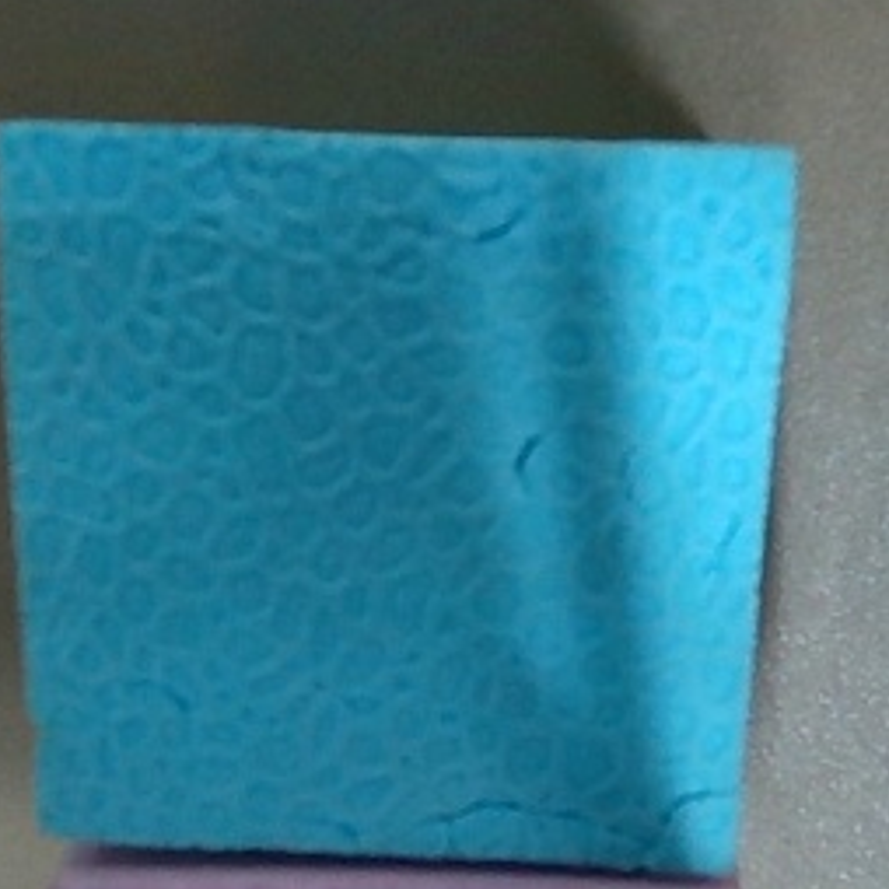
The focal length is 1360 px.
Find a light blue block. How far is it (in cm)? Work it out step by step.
Location: (390, 425)
Edges: (14, 486), (763, 511)
Apparent span = sqrt((763 - 14)^2 + (511 - 486)^2) = 749 px
Actual span: about 5.9 cm
Depth = focal length * actual span / apparent span = 1360 * 5.9 / 749 = 10.7 cm
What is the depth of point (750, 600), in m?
0.108
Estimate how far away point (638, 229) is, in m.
0.100
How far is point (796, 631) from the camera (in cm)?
17.3
